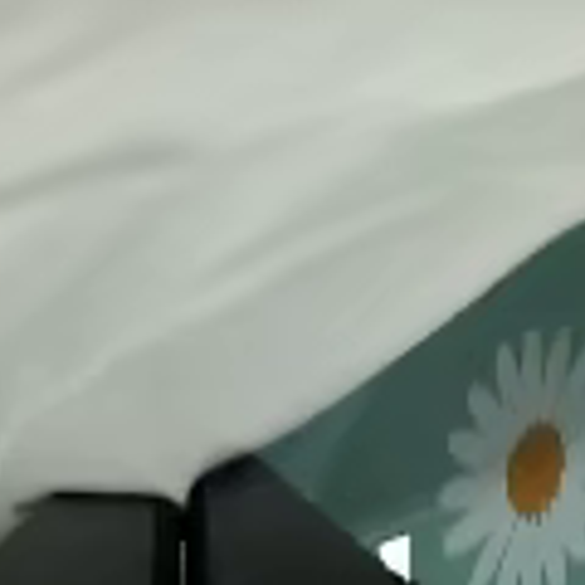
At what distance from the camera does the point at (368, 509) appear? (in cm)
The camera is 44.6cm from the point at (368, 509).
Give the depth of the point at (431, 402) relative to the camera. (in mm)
That's 461mm.
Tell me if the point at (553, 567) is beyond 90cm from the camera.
No
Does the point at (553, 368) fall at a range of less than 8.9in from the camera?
No
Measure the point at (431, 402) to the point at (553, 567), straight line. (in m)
Looks like 0.120m.
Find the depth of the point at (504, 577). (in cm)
50.6cm, roughly.
